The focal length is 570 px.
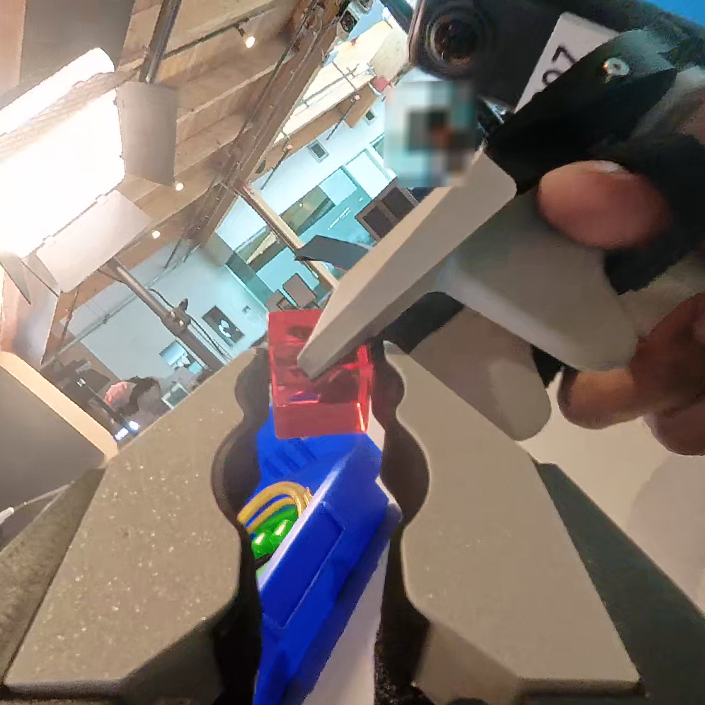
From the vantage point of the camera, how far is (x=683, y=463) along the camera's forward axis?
22.0cm

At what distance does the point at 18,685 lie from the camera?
57 mm

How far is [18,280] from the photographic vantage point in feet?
2.457

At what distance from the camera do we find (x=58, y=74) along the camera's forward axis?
63.6cm

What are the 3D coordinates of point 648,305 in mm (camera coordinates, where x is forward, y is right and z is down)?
(164, 81, -11)

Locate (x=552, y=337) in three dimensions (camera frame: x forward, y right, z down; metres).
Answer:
(0.134, 0.045, -0.002)

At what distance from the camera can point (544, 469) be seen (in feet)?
0.307

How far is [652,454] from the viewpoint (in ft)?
0.779

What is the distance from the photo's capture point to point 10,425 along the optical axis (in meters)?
0.653

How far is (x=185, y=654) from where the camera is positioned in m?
0.062

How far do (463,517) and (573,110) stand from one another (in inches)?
4.11

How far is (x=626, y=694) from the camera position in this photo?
6.0cm

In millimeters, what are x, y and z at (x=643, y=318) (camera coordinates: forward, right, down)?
(164, 80, -7)
